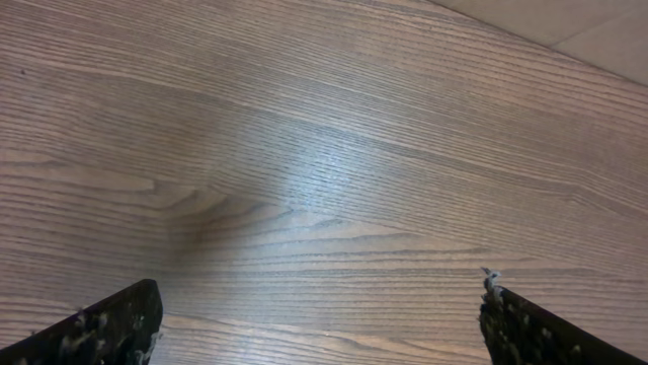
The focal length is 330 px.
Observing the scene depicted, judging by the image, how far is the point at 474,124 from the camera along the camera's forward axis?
38.7 centimetres

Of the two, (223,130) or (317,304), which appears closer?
(223,130)

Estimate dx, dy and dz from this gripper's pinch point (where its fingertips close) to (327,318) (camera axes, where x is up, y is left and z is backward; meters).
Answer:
(-0.113, -0.003, -0.260)

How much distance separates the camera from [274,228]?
0.337m

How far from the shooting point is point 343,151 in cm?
35.2

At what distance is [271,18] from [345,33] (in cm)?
7.8

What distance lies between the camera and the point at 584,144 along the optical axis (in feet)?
1.402

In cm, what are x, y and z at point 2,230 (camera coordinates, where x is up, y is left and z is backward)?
(-4.1, 27.9, -28.1)

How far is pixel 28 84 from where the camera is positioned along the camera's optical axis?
0.926 feet

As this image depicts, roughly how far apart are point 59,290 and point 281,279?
0.201 meters

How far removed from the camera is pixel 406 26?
14.27 inches

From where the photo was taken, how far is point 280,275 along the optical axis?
1.119ft

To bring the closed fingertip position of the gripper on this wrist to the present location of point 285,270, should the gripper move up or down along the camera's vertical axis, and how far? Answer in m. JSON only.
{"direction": "down", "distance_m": 0.057}

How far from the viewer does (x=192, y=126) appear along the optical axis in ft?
1.034

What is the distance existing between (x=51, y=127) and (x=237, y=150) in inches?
6.33

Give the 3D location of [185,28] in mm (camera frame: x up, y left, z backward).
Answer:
(147, 133, -310)

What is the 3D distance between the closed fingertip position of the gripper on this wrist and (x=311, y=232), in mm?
253

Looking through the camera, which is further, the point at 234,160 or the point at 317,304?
the point at 317,304

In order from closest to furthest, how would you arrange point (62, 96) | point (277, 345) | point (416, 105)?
point (62, 96), point (277, 345), point (416, 105)

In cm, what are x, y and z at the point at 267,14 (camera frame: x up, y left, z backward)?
(16.8, 5.8, -32.7)

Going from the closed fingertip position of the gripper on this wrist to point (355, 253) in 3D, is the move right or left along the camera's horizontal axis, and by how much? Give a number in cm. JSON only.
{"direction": "right", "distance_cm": 3.4}

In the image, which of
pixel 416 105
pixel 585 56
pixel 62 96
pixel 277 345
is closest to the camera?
pixel 62 96

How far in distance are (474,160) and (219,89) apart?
296 millimetres

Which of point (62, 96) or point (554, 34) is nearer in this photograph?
point (62, 96)

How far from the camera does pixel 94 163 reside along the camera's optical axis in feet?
0.971

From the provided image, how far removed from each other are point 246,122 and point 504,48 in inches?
12.54

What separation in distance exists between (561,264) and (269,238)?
38.0 cm
